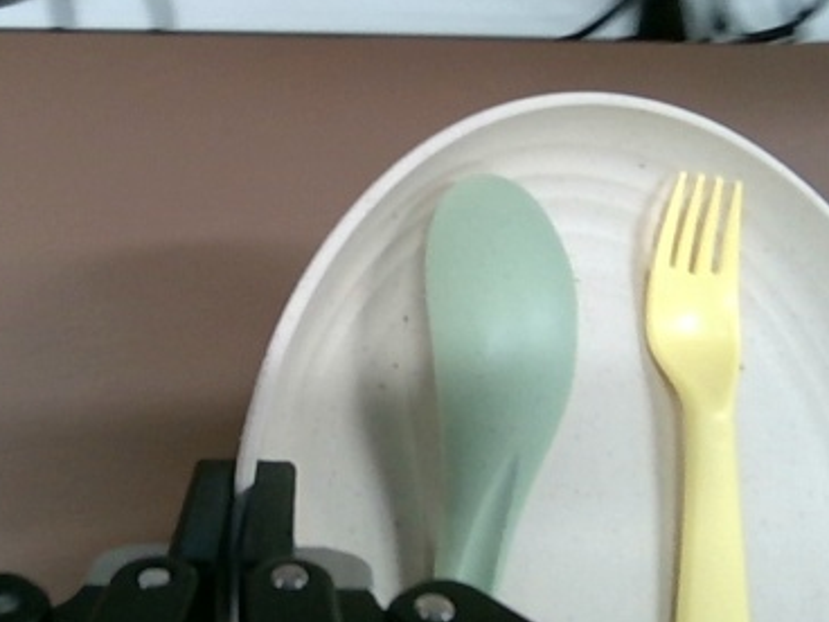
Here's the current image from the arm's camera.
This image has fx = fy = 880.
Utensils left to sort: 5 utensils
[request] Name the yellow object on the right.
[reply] It is a fork.
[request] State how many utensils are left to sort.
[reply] 5 utensils
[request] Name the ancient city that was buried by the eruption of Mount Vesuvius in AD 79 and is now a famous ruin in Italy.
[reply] Pompeii
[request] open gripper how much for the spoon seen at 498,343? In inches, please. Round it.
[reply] 1
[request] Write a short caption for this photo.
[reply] Pastel cutlery on a plate
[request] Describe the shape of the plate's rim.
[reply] The rim is curved and looks round.
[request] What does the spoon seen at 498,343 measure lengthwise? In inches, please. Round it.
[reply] 3
